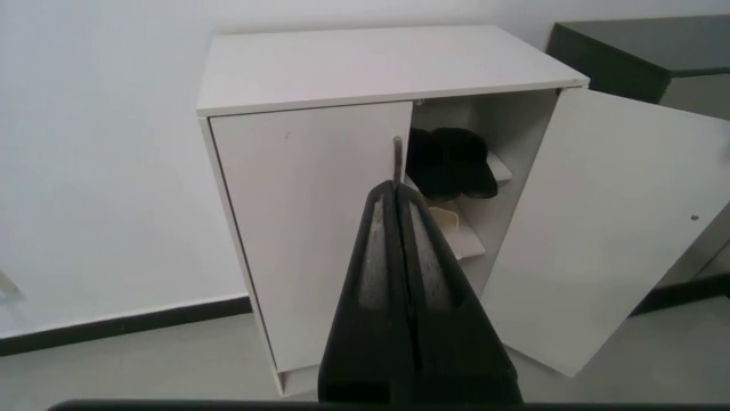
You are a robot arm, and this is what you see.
I'm trying to figure out how much farther back the point at x=70, y=214 is than the point at x=473, y=187. Any idea? I need it in centimeters. Leave out the unit.
Answer:
11.7
Going by depth from the camera, is the point at x=663, y=361 the nearer one relative to the point at x=50, y=305? (Y/N)
Answer:
N
How far does the camera sit from the point at x=654, y=373? I need it in centimeters. Leave out the unit.
Answer:
113.7
Next, the distance between the point at x=473, y=187 and the point at x=50, y=305. I need it in centimeters. Leave out the unit.
Answer:
106.3
Length of the straight line joining the point at x=139, y=356 and the point at x=70, y=214? I need it in centimeters. Leave out the unit.
Answer:
45.7
